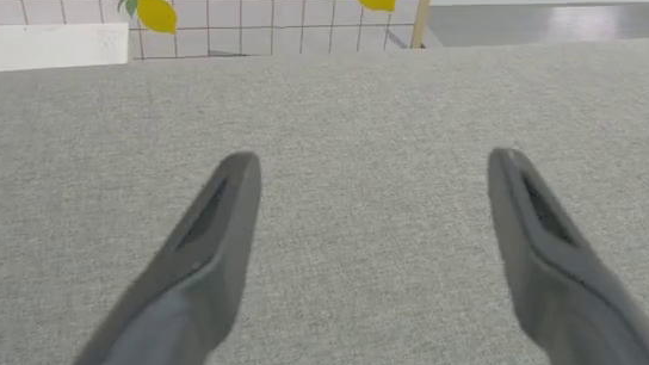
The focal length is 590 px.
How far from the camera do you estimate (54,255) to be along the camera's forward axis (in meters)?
0.245

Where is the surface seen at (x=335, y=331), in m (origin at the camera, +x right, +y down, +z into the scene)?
(0.005, 0.056, 0.228)

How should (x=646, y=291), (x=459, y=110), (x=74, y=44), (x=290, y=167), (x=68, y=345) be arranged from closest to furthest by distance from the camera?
1. (x=68, y=345)
2. (x=646, y=291)
3. (x=290, y=167)
4. (x=459, y=110)
5. (x=74, y=44)

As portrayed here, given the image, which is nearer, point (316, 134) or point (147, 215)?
point (147, 215)

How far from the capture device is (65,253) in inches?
9.70

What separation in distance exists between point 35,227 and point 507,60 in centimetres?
34.0

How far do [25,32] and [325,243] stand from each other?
72.3cm

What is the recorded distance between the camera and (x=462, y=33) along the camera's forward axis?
122.5 cm

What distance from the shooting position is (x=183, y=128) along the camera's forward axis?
1.049ft

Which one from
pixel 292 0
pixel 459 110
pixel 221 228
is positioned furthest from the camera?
pixel 292 0

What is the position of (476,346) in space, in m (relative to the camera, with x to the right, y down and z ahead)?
(0.059, 0.063, 0.228)

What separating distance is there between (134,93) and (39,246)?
12.8cm

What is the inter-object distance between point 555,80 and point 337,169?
0.669 ft

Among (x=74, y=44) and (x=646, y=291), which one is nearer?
(x=646, y=291)

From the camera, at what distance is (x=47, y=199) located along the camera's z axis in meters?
0.269

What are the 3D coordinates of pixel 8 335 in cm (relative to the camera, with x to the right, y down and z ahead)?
(-11.3, 5.5, 21.7)

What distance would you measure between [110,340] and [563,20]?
1.382 meters

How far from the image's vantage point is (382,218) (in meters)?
0.275

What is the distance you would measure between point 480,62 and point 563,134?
107 mm

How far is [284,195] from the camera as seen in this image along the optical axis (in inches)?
11.12

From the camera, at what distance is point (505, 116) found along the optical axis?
35.6 centimetres

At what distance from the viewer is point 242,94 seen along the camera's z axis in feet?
1.155

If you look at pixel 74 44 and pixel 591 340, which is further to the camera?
pixel 74 44
